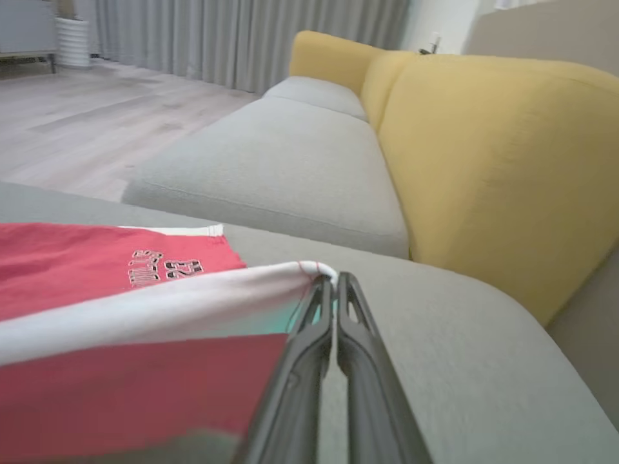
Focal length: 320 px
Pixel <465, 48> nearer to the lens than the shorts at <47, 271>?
no
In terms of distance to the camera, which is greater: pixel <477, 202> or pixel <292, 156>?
pixel <292, 156>
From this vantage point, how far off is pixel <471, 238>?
21.7 inches
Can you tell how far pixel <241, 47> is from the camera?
130.6 inches
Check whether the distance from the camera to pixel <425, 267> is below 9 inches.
no
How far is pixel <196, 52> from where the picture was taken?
132.5 inches
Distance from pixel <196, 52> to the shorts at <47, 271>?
145.7 inches
